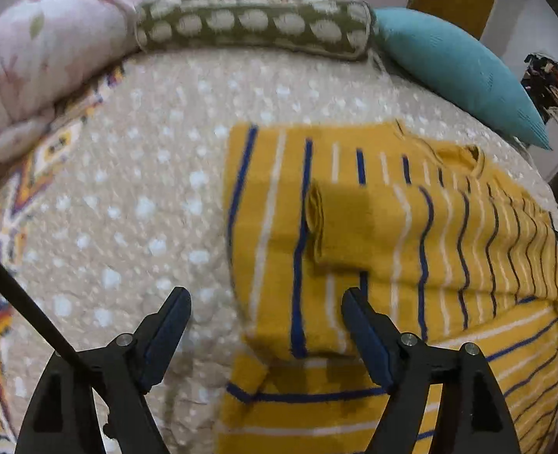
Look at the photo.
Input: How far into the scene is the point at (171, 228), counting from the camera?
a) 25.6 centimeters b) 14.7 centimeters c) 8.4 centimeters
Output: b) 14.7 centimeters
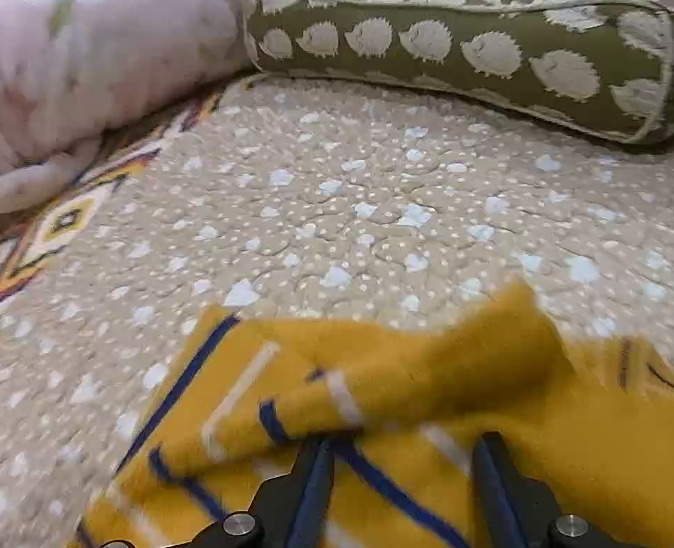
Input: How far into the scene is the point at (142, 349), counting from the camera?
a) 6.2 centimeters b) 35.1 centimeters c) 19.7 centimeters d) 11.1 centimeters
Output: c) 19.7 centimeters
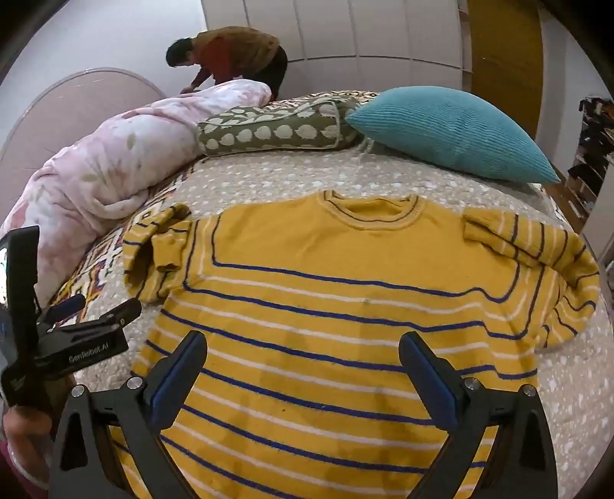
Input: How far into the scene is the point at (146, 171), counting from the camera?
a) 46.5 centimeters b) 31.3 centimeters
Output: a) 46.5 centimeters
